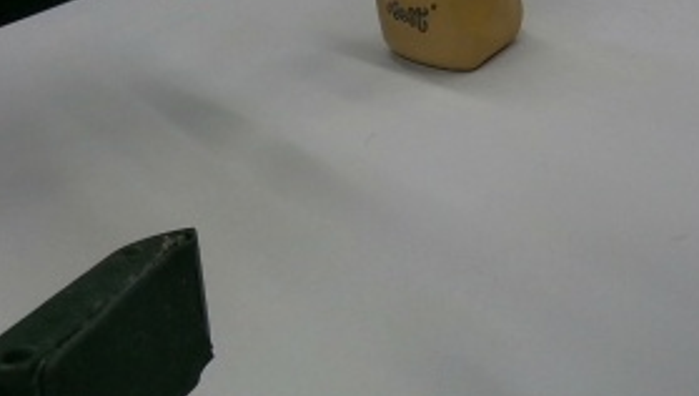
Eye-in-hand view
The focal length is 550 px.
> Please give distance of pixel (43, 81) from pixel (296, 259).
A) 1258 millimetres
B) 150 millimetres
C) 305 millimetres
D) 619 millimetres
C
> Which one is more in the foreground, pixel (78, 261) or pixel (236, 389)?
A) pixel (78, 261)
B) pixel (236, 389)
B
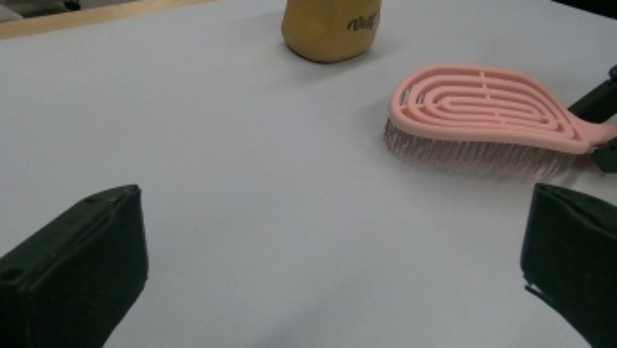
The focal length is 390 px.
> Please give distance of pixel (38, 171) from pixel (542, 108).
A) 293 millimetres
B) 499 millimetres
A
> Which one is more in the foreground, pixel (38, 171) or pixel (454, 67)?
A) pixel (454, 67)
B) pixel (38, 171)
B
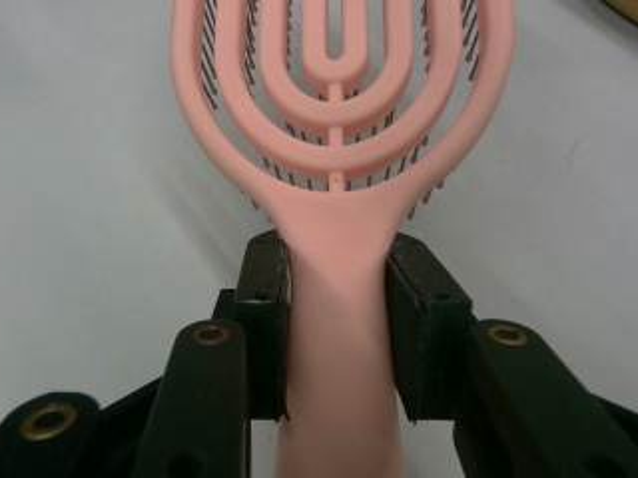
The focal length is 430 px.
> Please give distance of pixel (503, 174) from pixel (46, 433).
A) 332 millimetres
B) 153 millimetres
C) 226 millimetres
B
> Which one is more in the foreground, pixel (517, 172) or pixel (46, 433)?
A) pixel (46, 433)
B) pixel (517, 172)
A
